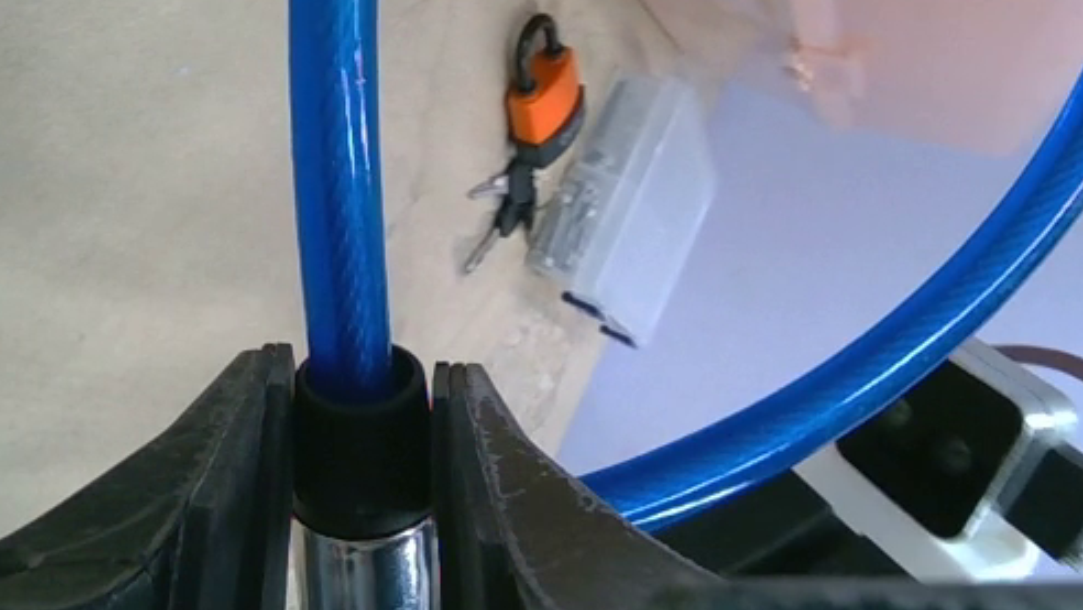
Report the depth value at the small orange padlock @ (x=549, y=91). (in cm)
43.2cm

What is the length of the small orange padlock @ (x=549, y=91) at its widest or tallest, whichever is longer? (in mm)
71mm

